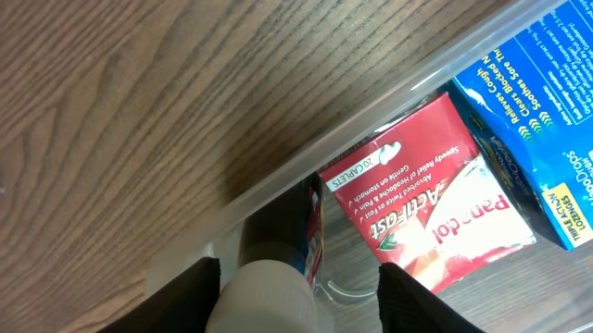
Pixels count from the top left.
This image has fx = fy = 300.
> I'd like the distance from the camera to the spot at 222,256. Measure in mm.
around 204mm
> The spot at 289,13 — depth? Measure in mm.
around 162mm
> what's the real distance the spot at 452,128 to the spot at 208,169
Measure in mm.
around 139mm
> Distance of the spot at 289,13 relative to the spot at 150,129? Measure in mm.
around 108mm
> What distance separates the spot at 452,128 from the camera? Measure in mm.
around 136mm
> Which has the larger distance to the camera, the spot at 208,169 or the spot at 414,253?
the spot at 208,169
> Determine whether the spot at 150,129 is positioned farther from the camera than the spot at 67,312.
no
